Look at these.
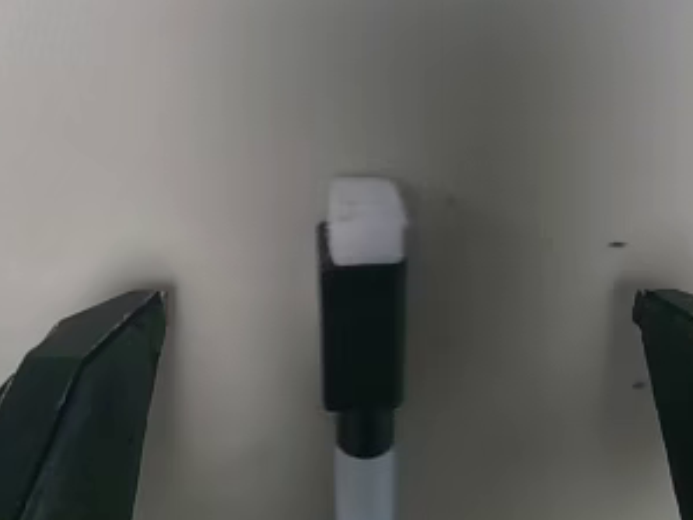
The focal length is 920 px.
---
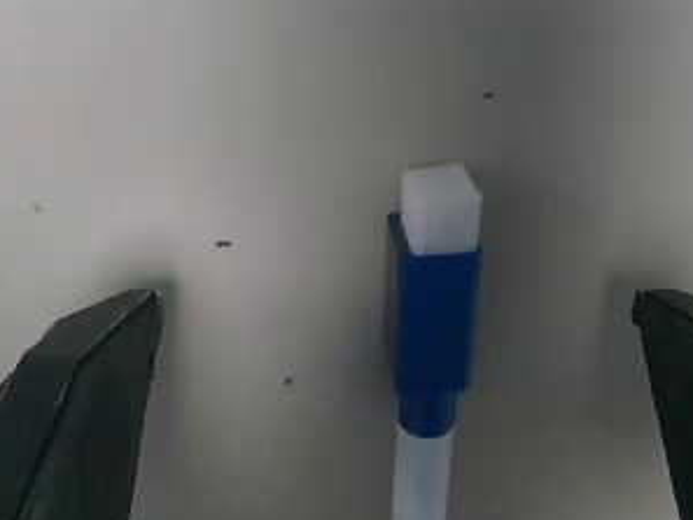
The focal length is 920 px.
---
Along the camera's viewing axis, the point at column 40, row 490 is eight centimetres out.
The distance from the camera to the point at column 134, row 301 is twelve centimetres.
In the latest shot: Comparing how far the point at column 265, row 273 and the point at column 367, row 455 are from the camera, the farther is the point at column 367, row 455.
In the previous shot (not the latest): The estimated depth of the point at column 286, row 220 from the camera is thirteen centimetres.
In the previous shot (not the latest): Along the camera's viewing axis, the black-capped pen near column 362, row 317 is thirteen centimetres out.
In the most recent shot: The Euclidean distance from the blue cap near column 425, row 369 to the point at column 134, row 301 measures four centimetres.
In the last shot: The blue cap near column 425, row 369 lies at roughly thirteen centimetres from the camera.
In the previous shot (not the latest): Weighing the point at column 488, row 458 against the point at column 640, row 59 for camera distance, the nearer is the point at column 640, row 59.
